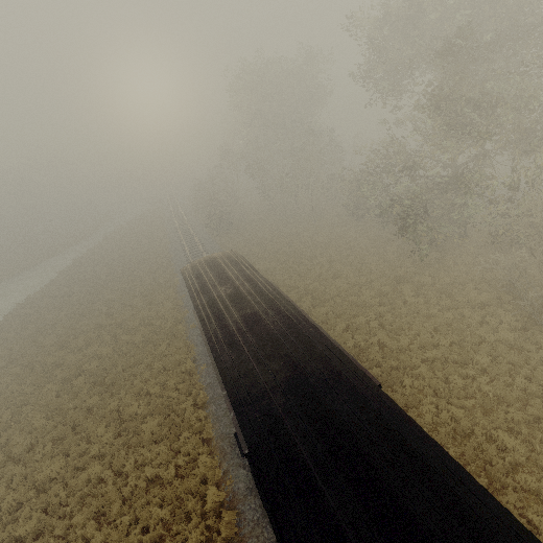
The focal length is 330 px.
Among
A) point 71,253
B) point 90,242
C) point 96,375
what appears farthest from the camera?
point 90,242

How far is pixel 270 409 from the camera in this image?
8437 millimetres

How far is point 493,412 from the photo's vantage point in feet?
43.4

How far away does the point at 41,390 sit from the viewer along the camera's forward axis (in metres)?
20.6

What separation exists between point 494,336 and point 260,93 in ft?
102

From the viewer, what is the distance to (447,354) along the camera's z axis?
52.5 ft

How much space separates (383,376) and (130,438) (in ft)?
39.7

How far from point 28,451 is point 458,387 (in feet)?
67.0

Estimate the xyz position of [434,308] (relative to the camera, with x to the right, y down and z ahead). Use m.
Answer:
(9.12, 2.01, 19.20)

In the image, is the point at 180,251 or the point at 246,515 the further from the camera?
the point at 180,251

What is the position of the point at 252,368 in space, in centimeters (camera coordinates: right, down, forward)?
(-58, 278, 994)

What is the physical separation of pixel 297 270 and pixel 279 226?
13.8m

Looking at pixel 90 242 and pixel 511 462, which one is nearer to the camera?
pixel 511 462

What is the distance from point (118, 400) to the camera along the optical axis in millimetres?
17958

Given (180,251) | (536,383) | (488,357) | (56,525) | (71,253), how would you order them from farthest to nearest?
(71,253) > (180,251) > (488,357) > (536,383) > (56,525)

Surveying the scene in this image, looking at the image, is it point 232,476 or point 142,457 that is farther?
point 142,457

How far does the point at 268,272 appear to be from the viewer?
95.5 feet

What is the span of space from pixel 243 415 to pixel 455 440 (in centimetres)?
880
